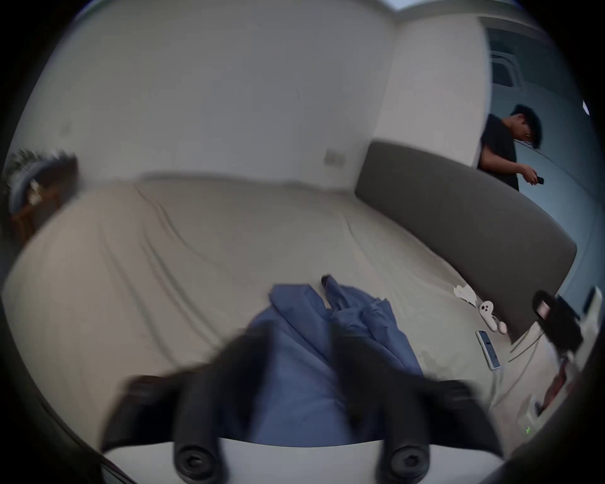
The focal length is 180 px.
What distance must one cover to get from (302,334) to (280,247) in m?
0.29

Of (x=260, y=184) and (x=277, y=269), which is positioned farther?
(x=260, y=184)

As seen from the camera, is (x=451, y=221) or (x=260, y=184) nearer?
(x=451, y=221)

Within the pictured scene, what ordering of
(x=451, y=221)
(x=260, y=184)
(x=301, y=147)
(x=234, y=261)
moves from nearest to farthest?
1. (x=234, y=261)
2. (x=451, y=221)
3. (x=260, y=184)
4. (x=301, y=147)

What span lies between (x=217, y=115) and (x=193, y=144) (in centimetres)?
23.2

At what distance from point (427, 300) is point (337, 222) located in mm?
475

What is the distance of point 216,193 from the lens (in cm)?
72.4

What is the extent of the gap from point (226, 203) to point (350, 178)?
1076mm

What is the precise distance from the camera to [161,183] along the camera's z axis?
0.70m

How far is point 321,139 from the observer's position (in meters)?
1.12

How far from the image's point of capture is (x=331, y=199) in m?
1.04

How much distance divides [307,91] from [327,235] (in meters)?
0.99

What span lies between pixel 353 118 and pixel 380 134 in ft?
0.79

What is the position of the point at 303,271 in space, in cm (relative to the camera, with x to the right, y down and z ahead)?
(0.1, 7.2, 44.1)

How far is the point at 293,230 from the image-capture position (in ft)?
1.98

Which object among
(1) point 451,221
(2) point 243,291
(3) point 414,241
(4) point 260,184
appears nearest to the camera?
(2) point 243,291

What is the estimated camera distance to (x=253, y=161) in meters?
1.07

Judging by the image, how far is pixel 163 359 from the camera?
0.586 ft

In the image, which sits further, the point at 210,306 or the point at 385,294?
the point at 385,294

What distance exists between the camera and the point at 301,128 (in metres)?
1.03

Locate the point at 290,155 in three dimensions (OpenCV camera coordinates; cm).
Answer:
(-8.2, -59.7, 112.5)

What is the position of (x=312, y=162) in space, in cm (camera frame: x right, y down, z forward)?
(7.2, -57.7, 120.8)

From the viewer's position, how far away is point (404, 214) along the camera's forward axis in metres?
0.95
